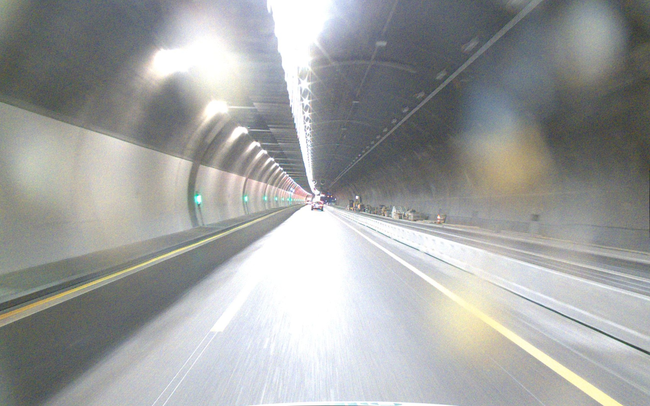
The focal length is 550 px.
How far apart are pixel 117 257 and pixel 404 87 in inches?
857

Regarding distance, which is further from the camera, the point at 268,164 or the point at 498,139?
the point at 268,164

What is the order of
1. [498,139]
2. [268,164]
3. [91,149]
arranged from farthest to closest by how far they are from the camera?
1. [268,164]
2. [498,139]
3. [91,149]

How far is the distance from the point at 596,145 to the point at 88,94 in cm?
1734

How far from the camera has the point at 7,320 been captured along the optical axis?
6834 mm

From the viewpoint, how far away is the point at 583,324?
22.2ft

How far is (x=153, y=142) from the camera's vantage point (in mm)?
18876

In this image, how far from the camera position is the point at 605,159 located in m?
20.1

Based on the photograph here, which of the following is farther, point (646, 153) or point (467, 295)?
point (646, 153)

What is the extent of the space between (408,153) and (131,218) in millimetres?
35919

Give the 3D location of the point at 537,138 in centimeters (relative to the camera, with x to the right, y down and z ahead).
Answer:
(928, -260, 2455)

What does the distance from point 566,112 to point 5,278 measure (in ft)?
62.5

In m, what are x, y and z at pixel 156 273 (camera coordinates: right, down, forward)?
(-3.60, 1.45, 11.30)

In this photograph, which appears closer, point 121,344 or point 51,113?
point 121,344

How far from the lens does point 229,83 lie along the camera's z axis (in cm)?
2206

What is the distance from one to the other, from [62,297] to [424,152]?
127 feet

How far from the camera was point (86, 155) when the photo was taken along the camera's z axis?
13932 millimetres

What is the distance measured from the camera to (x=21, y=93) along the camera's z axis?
10.3 metres

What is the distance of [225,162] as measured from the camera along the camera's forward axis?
111 feet

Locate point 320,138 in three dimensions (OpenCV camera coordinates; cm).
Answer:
(-107, -642, 5980)

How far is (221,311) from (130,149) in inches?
433

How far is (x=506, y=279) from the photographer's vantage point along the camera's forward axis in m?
9.90

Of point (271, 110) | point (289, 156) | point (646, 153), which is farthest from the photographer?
point (289, 156)
